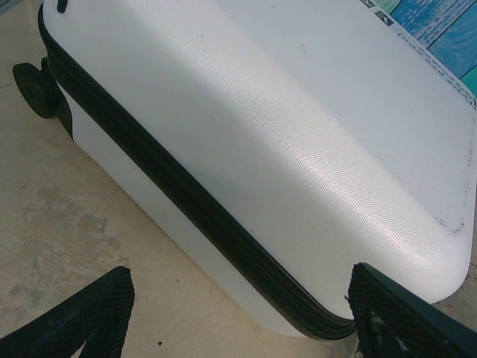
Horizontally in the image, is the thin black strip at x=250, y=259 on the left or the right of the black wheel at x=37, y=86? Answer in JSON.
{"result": "right"}
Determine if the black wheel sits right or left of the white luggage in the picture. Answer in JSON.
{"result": "left"}
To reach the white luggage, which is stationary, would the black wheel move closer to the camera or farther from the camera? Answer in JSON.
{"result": "closer"}
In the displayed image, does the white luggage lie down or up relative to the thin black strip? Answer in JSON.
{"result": "up"}
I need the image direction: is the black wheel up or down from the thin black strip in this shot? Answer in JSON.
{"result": "up"}
